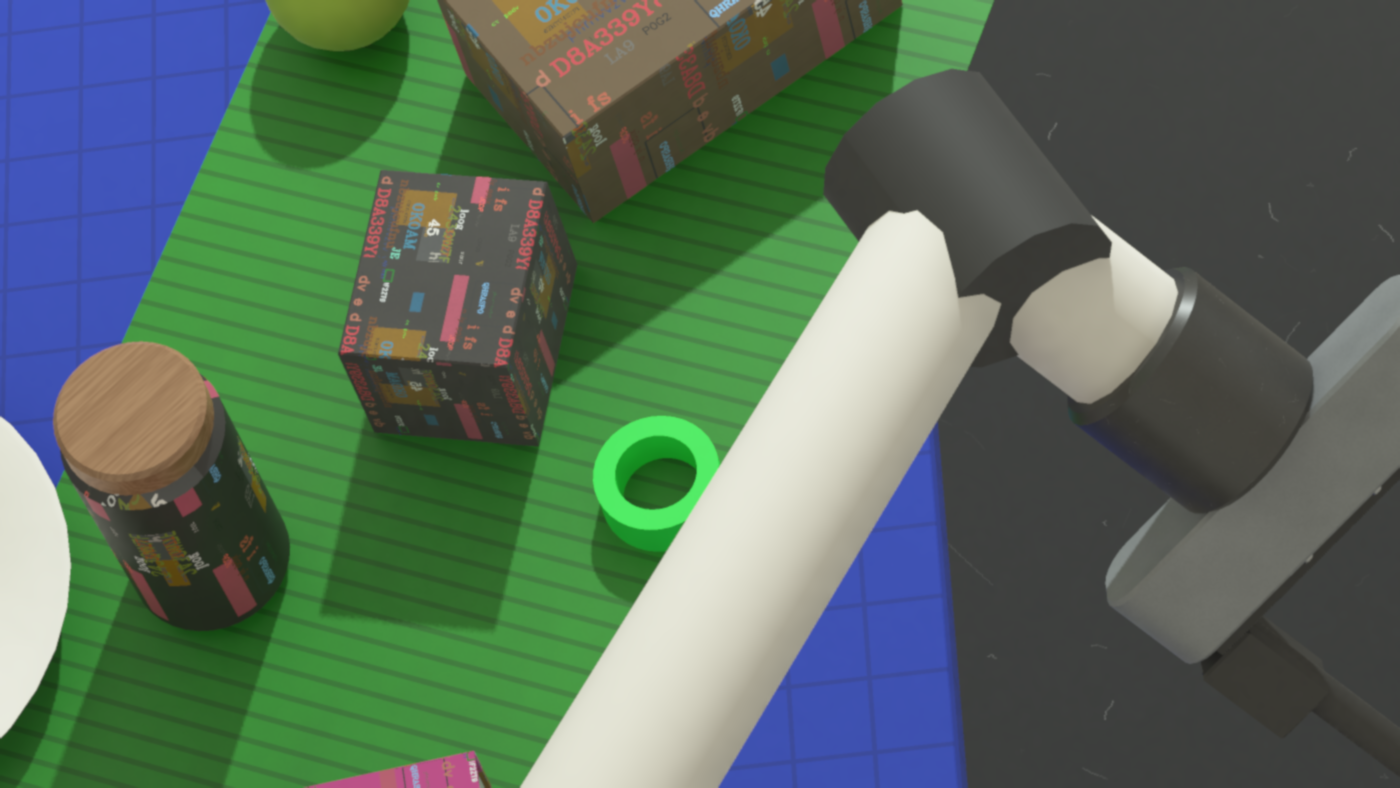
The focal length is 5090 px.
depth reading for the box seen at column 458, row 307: 1.94 meters
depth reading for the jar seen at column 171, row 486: 1.86 meters
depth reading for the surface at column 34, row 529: 1.98 meters
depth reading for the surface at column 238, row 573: 1.93 meters
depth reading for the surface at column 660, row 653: 1.56 meters
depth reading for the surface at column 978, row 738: 2.84 meters
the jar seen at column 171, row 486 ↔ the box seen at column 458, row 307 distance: 0.14 meters
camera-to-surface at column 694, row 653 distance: 1.56 meters
